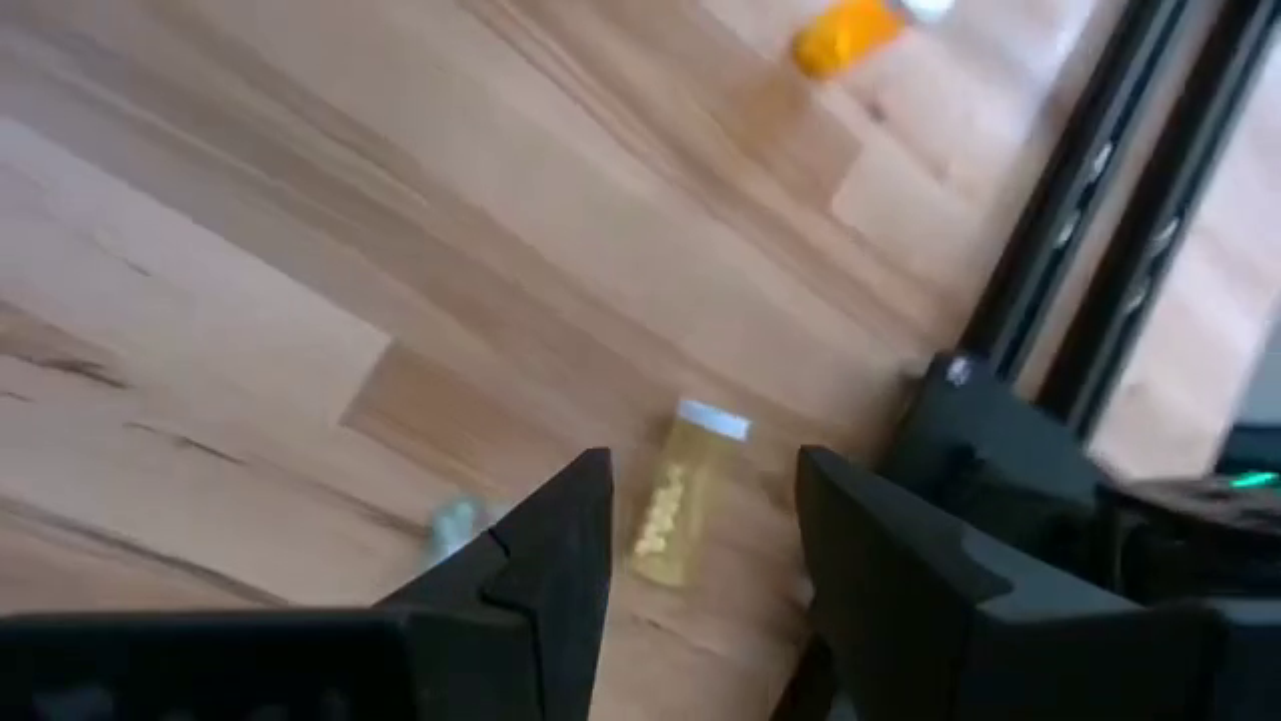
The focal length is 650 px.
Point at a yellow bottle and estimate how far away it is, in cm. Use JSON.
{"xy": [677, 493], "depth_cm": 25.4}
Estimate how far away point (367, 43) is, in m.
0.208
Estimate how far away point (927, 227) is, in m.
0.287
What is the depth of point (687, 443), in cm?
25.4
